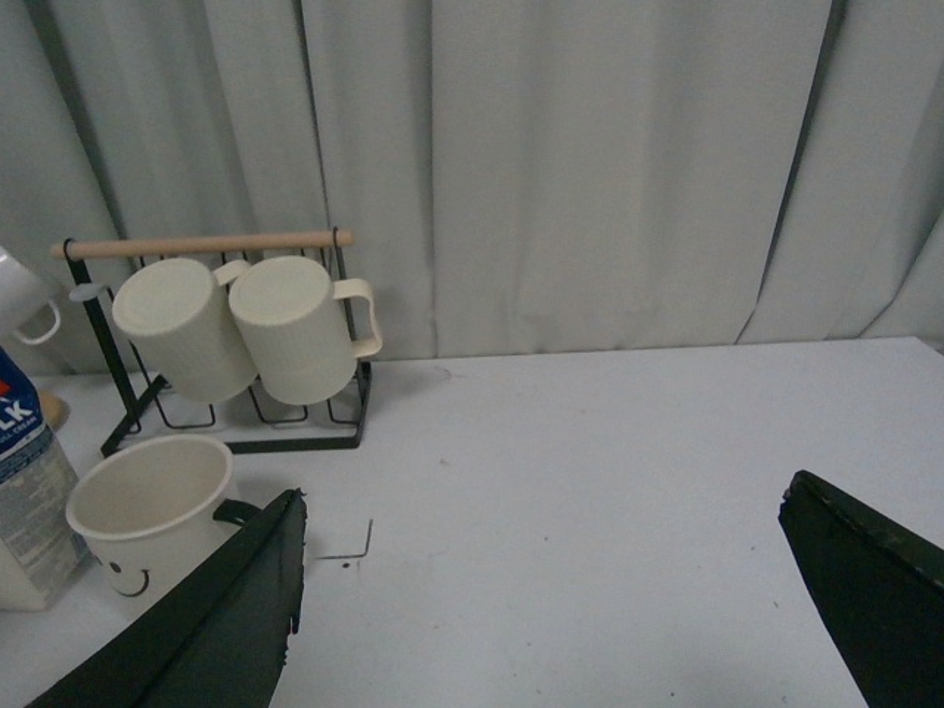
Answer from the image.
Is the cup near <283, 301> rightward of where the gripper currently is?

no

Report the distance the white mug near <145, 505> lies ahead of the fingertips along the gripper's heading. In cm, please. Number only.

21.3

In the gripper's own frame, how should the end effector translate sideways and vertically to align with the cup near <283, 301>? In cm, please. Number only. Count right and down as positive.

(-14.5, +10.5)

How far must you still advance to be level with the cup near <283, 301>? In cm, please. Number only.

31.2

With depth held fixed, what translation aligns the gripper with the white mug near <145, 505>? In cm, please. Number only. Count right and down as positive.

(-22.8, +20.9)

